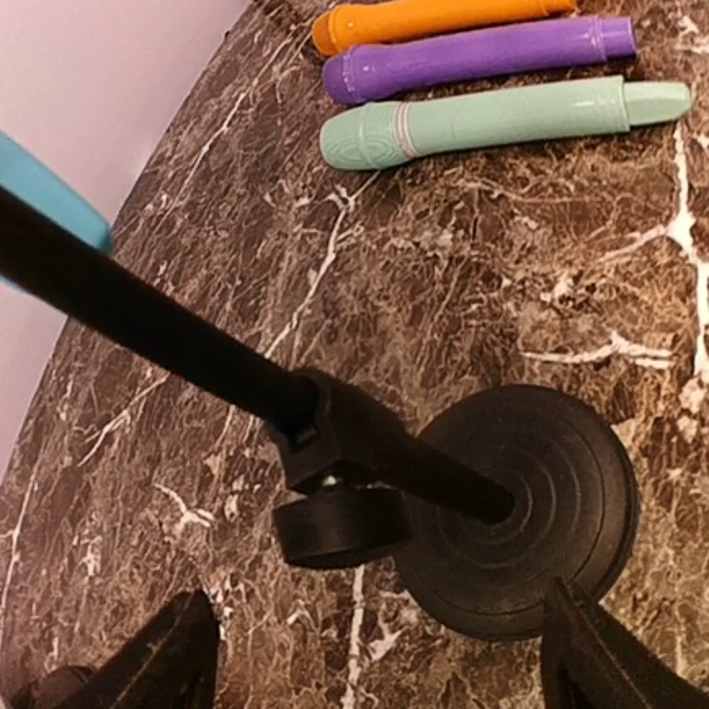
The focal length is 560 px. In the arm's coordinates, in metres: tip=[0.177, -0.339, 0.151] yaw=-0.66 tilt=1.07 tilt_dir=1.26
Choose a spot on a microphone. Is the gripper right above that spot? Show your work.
Microphone: at (376, 136)
Going straight down, the gripper lands at: (569, 611)
Offset right in the picture ≈ -0.060 m
Offset up in the picture ≈ 0.272 m
Picture right, in the arm's axes = (cos(yaw), sin(yaw)) = (cos(-0.66), sin(-0.66)) = (0.790, -0.613)
Picture up, in the arm's axes = (-sin(yaw), cos(yaw)) = (0.613, 0.790)
Move = offset right × picture right + offset up × picture up = -0.060 × (0.790, -0.613) + 0.272 × (0.613, 0.790) = (0.119, 0.252) m
Goal = tip + move = (0.177, -0.339) + (0.119, 0.252) = (0.296, -0.087) m
Distance to move = √(0.119² + 0.252²) = 0.279 m
Lined up (within 0.02 m)? 0.279 ≥ 0.02, so no
